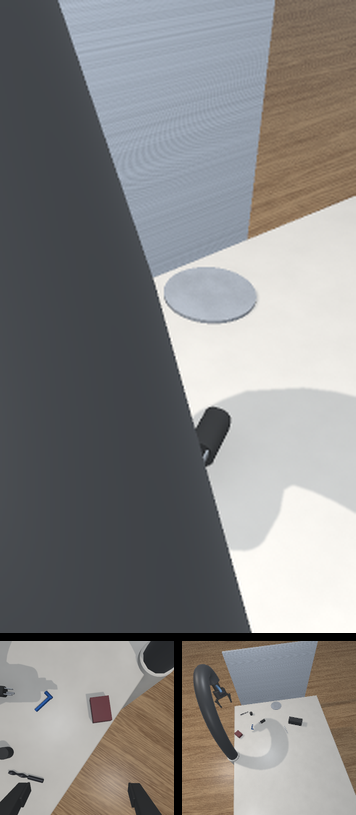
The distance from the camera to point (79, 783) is one hundred two centimetres.
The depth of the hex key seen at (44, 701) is thirty-nine centimetres.
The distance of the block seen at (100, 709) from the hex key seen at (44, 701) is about thirteen centimetres.
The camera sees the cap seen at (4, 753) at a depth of thirty-six centimetres.
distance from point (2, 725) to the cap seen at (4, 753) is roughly seven centimetres
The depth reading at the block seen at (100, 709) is thirty-seven centimetres.
